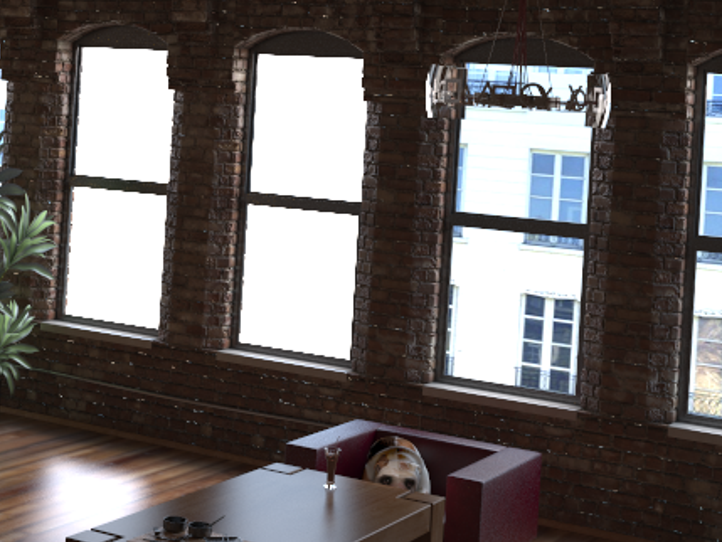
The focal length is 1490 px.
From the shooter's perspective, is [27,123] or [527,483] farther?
[27,123]

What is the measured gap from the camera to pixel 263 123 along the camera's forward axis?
993 cm

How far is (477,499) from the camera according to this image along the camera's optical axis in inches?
292

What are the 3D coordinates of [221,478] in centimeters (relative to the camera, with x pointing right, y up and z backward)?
(-87, -128, -944)

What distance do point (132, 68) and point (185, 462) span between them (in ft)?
9.00

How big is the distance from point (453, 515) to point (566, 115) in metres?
2.16

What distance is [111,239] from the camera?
10485 mm

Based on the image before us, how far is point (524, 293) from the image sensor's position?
9214mm

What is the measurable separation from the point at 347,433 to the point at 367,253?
1.60 metres

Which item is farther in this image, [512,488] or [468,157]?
[468,157]

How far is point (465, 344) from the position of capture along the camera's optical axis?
9.40 m

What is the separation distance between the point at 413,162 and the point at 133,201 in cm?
221

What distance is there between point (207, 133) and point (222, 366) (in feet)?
5.03

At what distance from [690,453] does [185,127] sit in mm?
3771

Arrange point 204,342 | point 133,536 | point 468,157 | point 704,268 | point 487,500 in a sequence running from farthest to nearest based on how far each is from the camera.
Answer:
point 204,342 → point 468,157 → point 704,268 → point 487,500 → point 133,536

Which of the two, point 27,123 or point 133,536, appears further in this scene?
point 27,123

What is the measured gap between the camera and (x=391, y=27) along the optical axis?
9073mm

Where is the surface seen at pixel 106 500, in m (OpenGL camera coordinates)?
(-1.46, -1.31, -8.70)

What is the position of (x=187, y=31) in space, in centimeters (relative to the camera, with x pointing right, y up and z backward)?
(-114, 158, -971)

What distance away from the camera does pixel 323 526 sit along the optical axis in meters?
6.56

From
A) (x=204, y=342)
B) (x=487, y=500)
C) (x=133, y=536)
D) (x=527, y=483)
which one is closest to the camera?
(x=133, y=536)

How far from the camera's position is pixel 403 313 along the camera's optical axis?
30.7 ft

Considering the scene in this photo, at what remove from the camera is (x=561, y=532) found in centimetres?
895
